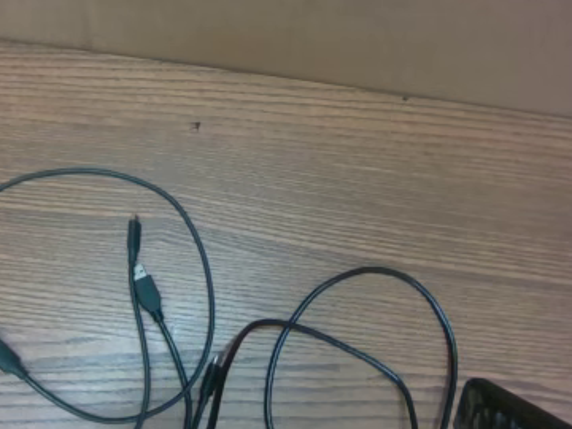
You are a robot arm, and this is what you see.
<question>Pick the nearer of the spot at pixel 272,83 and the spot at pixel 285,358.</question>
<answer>The spot at pixel 285,358, it seems.</answer>
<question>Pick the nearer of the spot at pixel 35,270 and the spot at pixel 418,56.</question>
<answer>The spot at pixel 35,270, it seems.</answer>
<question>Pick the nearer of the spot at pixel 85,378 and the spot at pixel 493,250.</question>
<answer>The spot at pixel 85,378, it seems.</answer>
